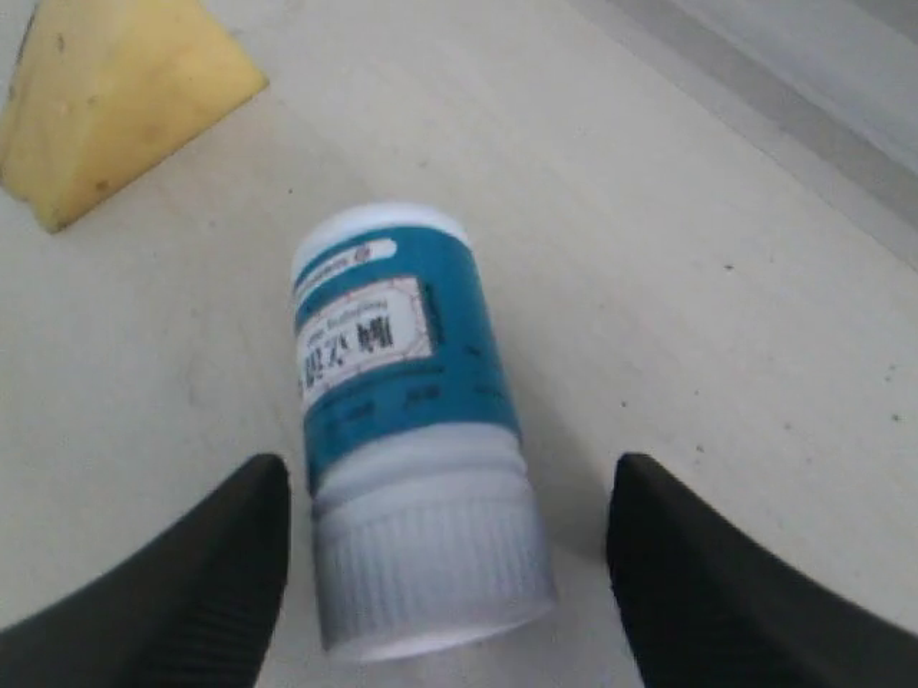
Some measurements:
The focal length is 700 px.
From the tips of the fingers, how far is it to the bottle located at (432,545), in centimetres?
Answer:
2.3
